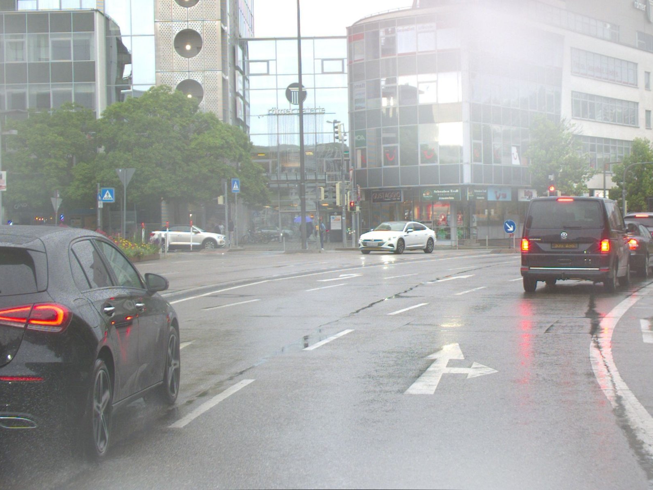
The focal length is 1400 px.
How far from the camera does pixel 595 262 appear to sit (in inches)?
1083

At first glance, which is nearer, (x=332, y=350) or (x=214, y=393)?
(x=214, y=393)

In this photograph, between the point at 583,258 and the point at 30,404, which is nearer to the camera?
the point at 30,404

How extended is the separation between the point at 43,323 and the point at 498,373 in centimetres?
636

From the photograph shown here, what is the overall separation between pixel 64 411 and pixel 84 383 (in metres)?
0.19

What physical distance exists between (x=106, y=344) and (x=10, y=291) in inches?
28.6

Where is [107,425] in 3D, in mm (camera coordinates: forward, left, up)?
(7993, 1250, -1024)

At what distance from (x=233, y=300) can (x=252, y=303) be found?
3.80 feet

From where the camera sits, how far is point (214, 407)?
1068 centimetres

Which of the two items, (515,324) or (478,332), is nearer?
(478,332)

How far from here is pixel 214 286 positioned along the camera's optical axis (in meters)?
27.7

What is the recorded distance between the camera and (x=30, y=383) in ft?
24.5

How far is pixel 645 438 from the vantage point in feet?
30.3

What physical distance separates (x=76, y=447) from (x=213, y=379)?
4.66 m

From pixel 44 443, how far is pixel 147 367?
70cm

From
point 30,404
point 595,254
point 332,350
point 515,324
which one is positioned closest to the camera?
point 30,404

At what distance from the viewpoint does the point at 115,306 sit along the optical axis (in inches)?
306

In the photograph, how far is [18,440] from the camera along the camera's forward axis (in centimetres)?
743

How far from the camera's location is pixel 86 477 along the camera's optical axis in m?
7.80

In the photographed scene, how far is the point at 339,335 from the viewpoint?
17.0 metres

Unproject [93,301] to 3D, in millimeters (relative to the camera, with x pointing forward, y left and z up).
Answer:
(7497, 1248, -299)

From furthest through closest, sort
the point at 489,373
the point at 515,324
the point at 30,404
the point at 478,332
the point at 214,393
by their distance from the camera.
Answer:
the point at 515,324, the point at 478,332, the point at 489,373, the point at 214,393, the point at 30,404

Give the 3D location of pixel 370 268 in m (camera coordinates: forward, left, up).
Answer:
(36.71, -1.17, -0.60)
